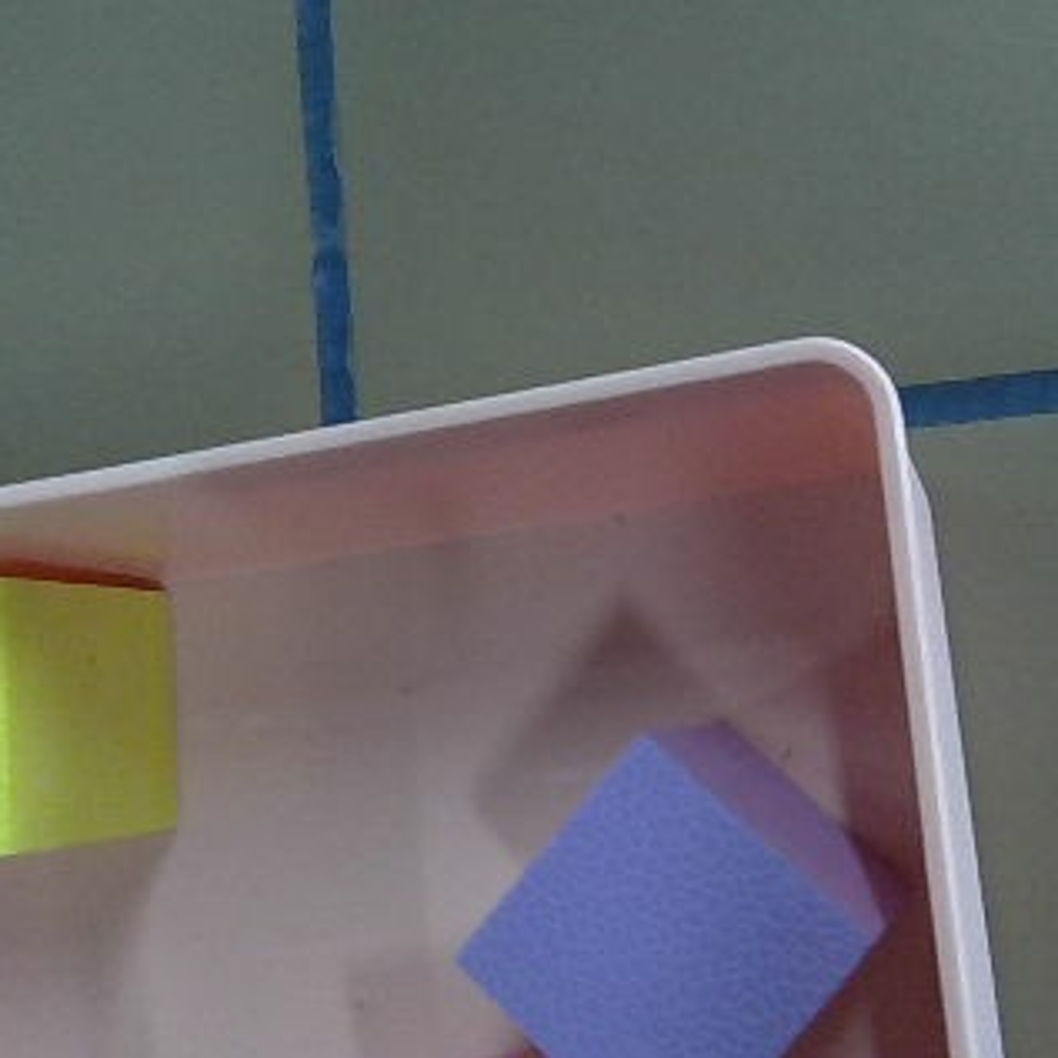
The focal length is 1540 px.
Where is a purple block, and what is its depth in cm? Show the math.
Pixel: (692, 919)
Endpoints: (558, 832), (798, 1033)
Size in the image = √((798 − 558)² + (1033 − 832)²) = 313 px
Actual size ≈ 6.0 cm
Depth = focal length × actual size ÷ size in the image = 1540 × 6.0 ÷ 313 = 29.5 cm
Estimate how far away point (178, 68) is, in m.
0.415
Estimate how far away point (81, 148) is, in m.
0.421
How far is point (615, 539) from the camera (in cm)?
37.0
